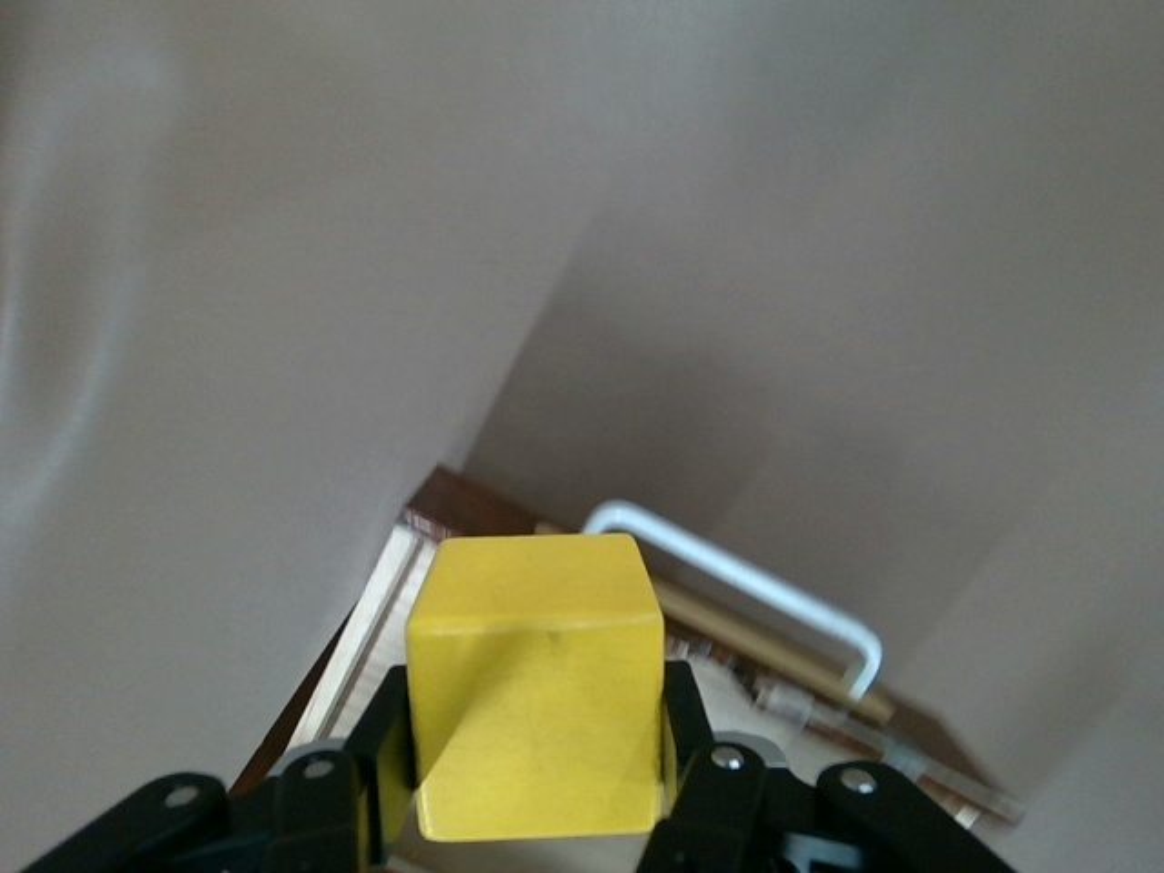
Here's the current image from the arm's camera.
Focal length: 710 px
If the yellow block at (531, 681) stays put, which way does the handle at (737, 579) go to reach it, right or left?
=> left
Is the yellow block at (531, 681) wider than 0.08 m across? (Y/N)
=> N
The handle at (737, 579) stays put while the yellow block at (531, 681) is moved to it. Is that move closer to the camera or farther from the camera?
=> farther
